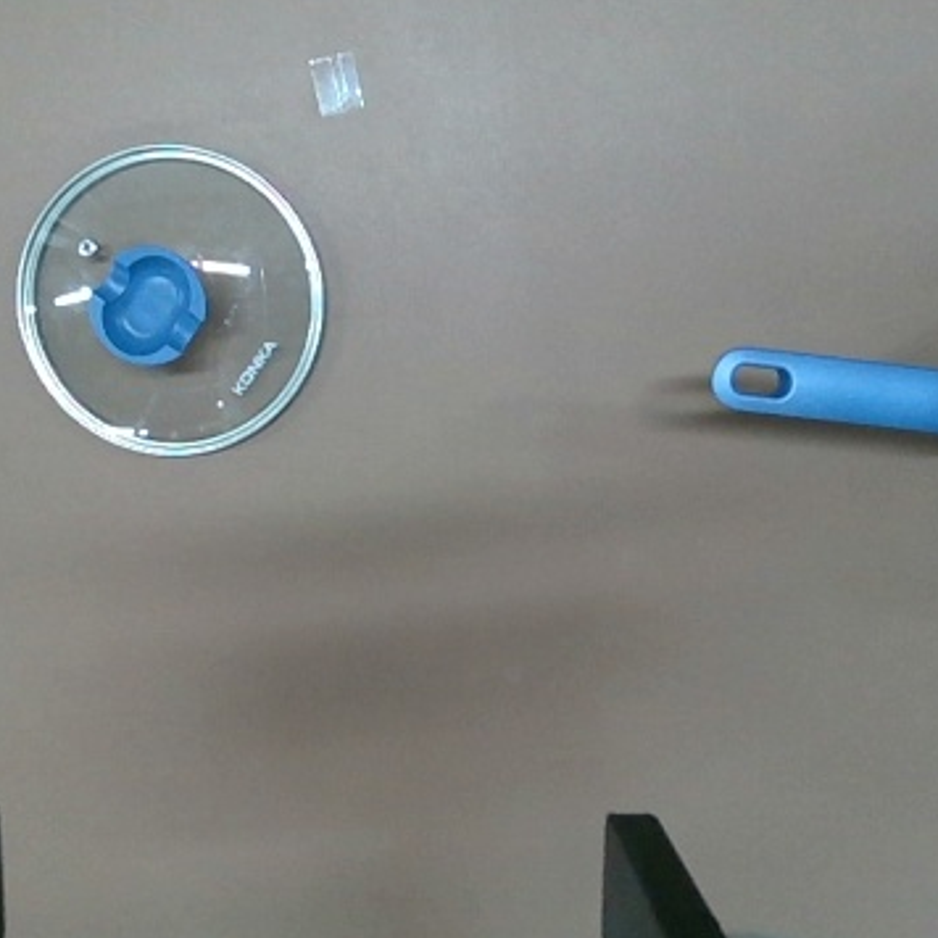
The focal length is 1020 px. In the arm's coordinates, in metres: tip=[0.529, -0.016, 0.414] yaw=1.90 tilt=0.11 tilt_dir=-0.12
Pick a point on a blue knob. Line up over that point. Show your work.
Blue knob: at (148, 304)
Spot straight below the gripper: (389, 418)
Gap right in the picture ≈ -0.121 m
Gap up in the picture ≈ 0.068 m
Picture right, in the arm's axes = (cos(yaw), sin(yaw)) = (cos(1.90), sin(1.90)) = (-0.323, 0.946)
Picture up, in the arm's axes = (-sin(yaw), cos(yaw)) = (-0.946, -0.323)
Move = gap right × picture right + gap up × picture up = -0.121 × (-0.323, 0.946) + 0.068 × (-0.946, -0.323) = (-0.025, -0.136) m
Goal = tip + move = (0.529, -0.016) + (-0.025, -0.136) = (0.504, -0.152) m
Length of the move = √((-0.025)² + (-0.136)²) = 0.138 m
Lined up before moving (within 0.02 m)? 0.138 ≥ 0.02, so no
